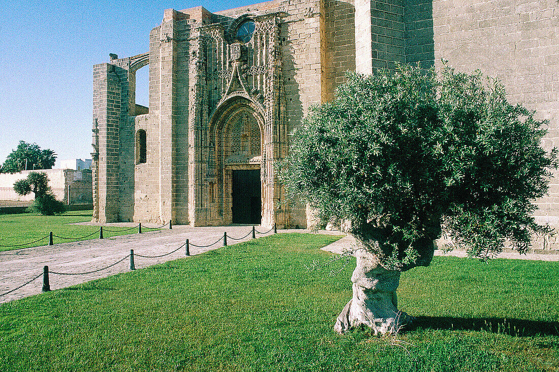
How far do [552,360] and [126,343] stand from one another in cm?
467

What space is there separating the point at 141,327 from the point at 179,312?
0.65m

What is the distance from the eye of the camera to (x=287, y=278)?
6871 mm

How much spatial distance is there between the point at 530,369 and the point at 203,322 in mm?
3755

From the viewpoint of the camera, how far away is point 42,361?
12.2 feet

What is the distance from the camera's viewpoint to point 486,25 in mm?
9297

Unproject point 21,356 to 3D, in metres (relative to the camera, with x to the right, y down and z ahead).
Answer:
(-2.85, 1.88, 3.84)

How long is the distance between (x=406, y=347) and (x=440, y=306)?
155cm

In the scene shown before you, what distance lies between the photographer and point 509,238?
152 inches

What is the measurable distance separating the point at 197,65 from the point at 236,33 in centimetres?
262

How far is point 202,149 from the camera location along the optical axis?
1742 cm

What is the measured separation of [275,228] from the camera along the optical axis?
13.9 meters

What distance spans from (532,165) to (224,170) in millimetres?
15329

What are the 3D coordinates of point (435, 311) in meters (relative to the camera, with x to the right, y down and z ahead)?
(2.22, 1.79, 4.95)

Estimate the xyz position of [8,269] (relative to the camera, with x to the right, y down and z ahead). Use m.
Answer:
(-6.39, 1.97, 8.20)

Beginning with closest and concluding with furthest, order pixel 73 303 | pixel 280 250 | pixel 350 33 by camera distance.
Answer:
pixel 73 303 < pixel 280 250 < pixel 350 33

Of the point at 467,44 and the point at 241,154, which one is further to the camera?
the point at 241,154

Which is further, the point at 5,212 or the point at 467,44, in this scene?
the point at 5,212

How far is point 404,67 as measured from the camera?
4348mm

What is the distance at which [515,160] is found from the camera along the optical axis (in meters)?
3.56

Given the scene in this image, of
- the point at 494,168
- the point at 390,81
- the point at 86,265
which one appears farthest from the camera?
the point at 86,265

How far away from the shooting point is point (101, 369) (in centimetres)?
355

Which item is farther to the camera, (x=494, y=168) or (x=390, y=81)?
(x=390, y=81)
